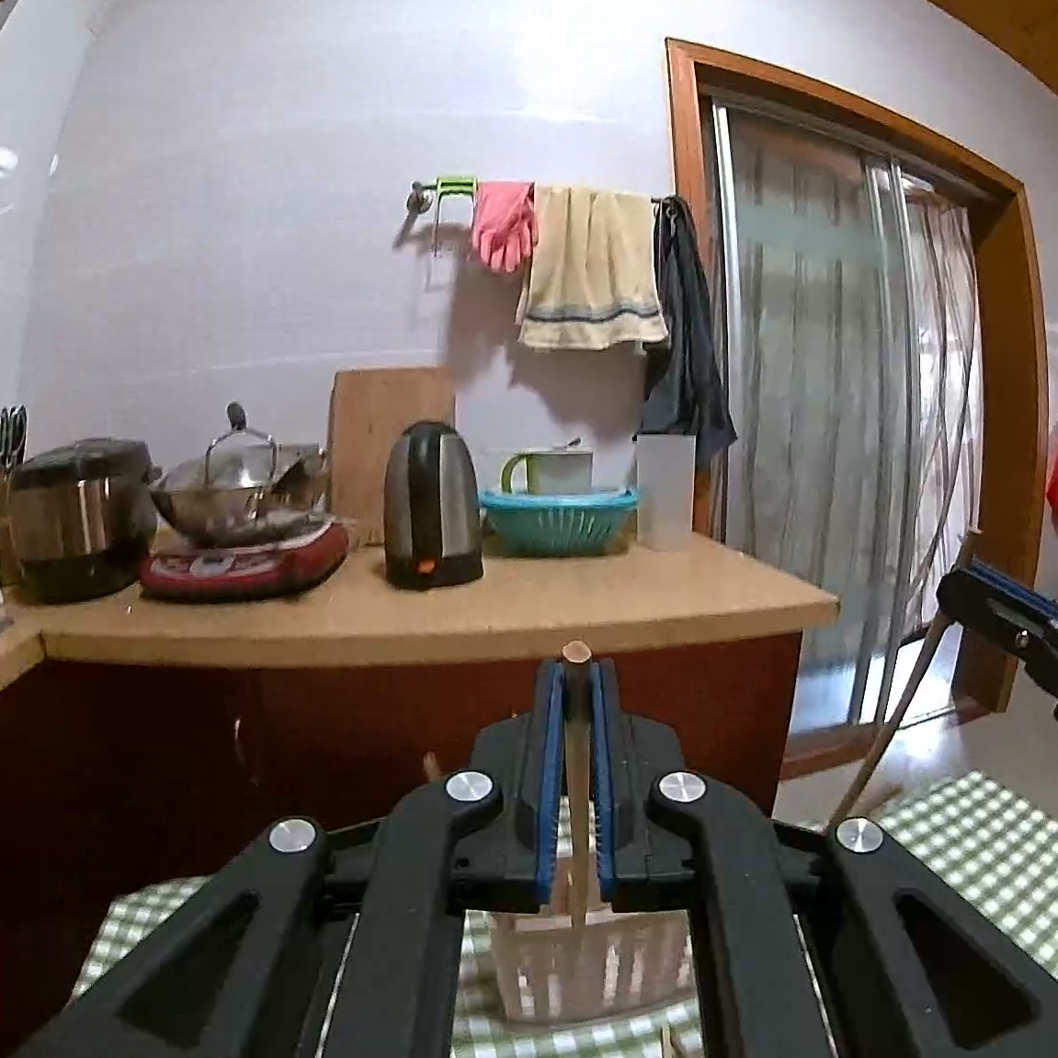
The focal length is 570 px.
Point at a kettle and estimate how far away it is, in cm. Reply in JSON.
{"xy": [432, 514], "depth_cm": 76.2}
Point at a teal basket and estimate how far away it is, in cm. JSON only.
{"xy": [534, 527], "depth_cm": 95.1}
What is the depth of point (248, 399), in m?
1.038
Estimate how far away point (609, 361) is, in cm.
119.5
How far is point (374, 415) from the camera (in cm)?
107.6
